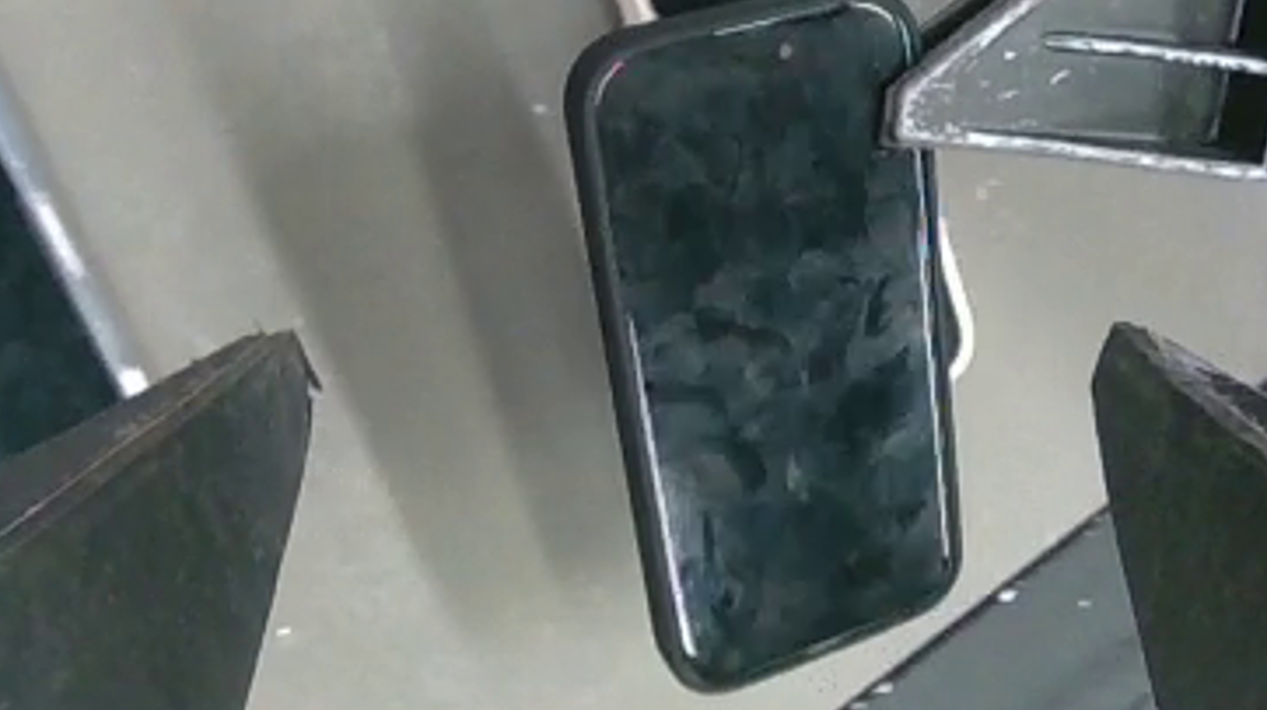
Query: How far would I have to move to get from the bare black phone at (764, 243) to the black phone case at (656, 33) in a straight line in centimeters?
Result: 4.8 cm
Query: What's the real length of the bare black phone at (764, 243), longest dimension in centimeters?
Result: 13.8 cm
